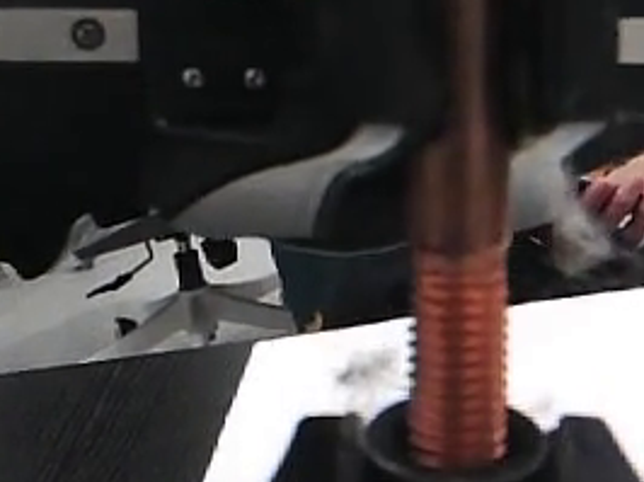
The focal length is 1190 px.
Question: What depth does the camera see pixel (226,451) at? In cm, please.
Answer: 57.9 cm

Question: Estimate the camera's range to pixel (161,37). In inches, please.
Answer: 5.3 in

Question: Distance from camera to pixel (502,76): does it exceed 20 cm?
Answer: no

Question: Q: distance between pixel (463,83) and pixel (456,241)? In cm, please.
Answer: 1.4 cm

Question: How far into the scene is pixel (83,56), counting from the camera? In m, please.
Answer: 0.140 m

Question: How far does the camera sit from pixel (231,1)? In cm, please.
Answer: 13.3 cm

